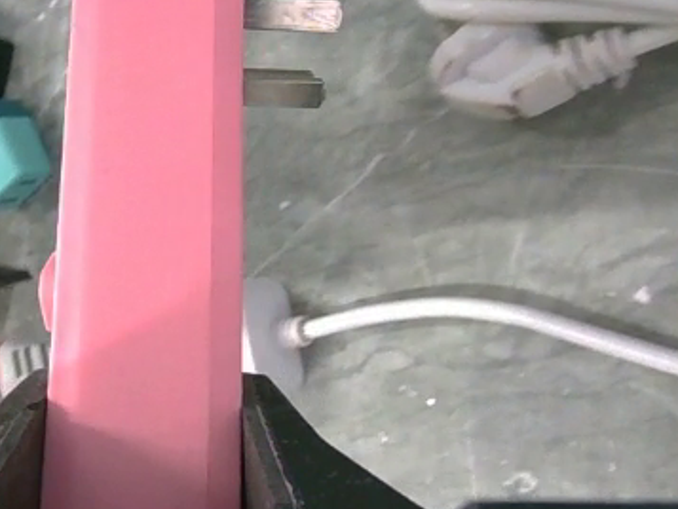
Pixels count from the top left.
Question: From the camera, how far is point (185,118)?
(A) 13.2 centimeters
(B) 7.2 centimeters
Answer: A

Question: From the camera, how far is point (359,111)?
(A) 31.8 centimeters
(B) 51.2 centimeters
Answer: A

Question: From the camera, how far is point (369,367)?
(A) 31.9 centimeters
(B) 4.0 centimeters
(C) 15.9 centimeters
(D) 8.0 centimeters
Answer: A

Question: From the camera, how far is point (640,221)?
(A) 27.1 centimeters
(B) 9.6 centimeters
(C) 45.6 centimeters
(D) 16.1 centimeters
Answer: A

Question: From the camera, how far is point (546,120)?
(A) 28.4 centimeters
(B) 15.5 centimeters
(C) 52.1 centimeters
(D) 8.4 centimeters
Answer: A

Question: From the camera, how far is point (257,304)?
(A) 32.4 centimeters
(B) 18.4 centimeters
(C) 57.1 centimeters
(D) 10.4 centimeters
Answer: A

